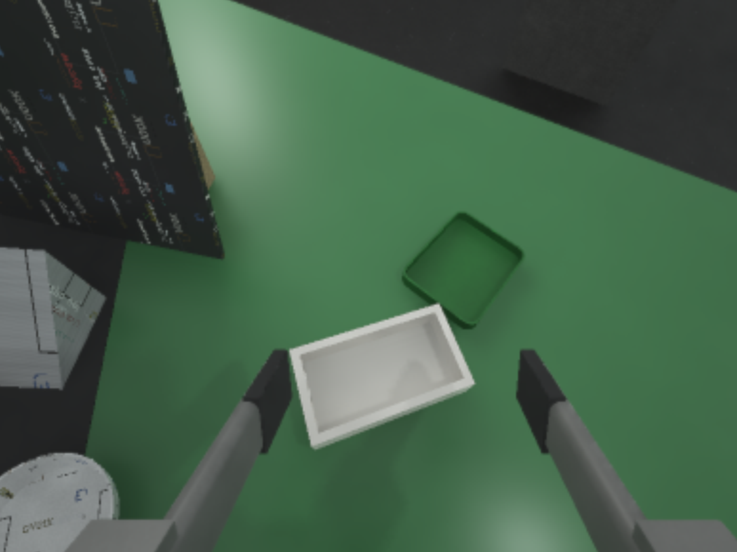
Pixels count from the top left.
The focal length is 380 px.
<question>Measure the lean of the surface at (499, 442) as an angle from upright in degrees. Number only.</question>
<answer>90</answer>
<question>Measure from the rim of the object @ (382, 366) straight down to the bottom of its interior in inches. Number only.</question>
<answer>0.6</answer>
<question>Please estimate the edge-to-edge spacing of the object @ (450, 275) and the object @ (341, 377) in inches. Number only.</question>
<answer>0.2</answer>
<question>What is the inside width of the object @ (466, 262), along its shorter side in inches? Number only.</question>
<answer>2.2</answer>
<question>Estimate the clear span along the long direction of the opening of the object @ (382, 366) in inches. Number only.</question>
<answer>3.2</answer>
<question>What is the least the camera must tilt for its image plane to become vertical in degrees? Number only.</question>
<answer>62</answer>
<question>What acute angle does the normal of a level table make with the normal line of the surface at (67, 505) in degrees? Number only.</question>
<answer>0</answer>
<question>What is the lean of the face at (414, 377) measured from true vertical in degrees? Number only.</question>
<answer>90</answer>
